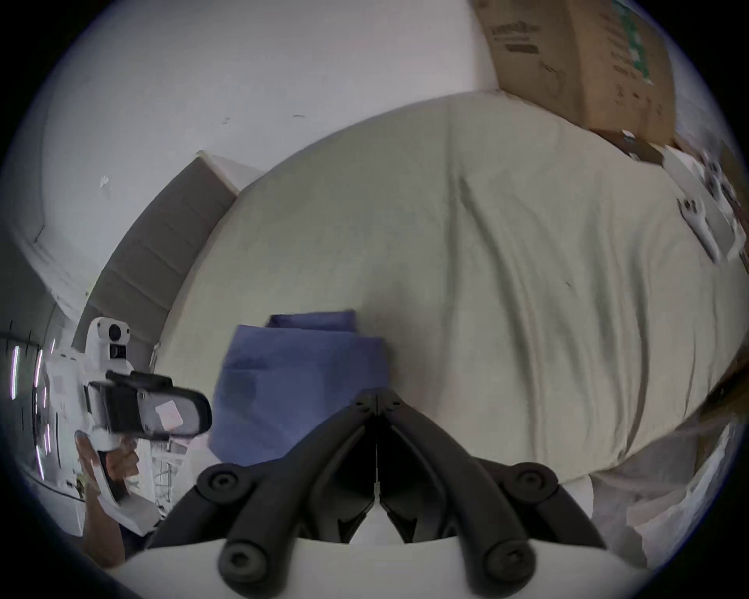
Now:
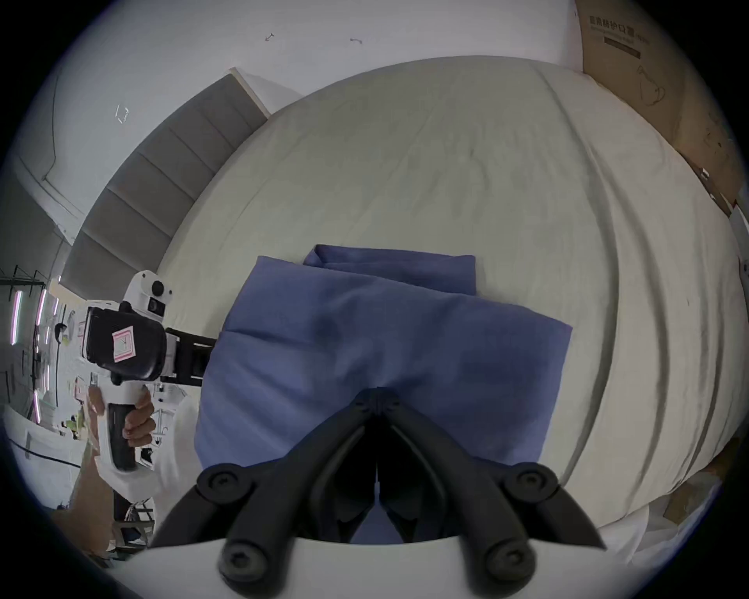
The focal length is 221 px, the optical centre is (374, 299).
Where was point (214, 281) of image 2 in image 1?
[212, 342]
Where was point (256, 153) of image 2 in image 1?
[230, 233]
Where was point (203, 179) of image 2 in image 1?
[189, 256]
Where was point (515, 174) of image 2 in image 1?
[392, 234]
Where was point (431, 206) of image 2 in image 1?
[336, 275]
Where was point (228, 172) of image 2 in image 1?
[210, 251]
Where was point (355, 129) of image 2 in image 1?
[297, 214]
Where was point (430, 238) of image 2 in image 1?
[333, 297]
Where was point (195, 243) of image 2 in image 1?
[192, 315]
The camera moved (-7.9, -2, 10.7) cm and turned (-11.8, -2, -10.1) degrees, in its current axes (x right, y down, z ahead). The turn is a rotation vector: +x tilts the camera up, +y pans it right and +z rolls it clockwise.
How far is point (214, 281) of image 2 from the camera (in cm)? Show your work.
Match in image 1: (212, 342)
Lens distortion: too large to triangulate
Depth by eye ≈ 26.6 cm
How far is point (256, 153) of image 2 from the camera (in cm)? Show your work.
Match in image 1: (230, 233)
Lens distortion: too large to triangulate
Depth by eye ≈ 47.4 cm
